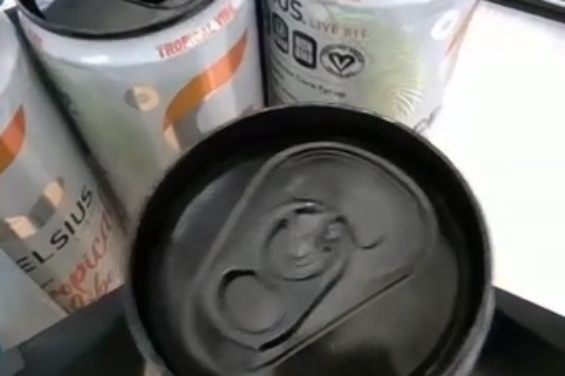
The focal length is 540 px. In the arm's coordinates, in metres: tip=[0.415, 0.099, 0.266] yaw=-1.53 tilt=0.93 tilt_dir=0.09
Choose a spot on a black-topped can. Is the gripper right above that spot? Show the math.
Black-topped can: pixel (305, 297)
Spot straight below the gripper: (298, 301)
Error right in the picture ≈ 0.001 m
Error up in the picture ≈ -0.009 m
Picture right, in the arm's axes = (cos(yaw), sin(yaw)) = (cos(-1.53), sin(-1.53)) = (0.041, -0.999)
Picture up, in the arm's axes = (-sin(yaw), cos(yaw)) = (0.999, 0.041)
Move = error right * picture right + error up * picture up = 0.001 * (0.041, -0.999) + (-0.009) * (0.999, 0.041) = (-0.009, -0.001) m
Target = tip + move = (0.415, 0.099) + (-0.009, -0.001) = (0.406, 0.098) m
Length of the move = sqrt((-0.009)^2 + (-0.001)^2) = 0.009 m
Lined up (within 0.02 m)? 0.009 < 0.02, so yes
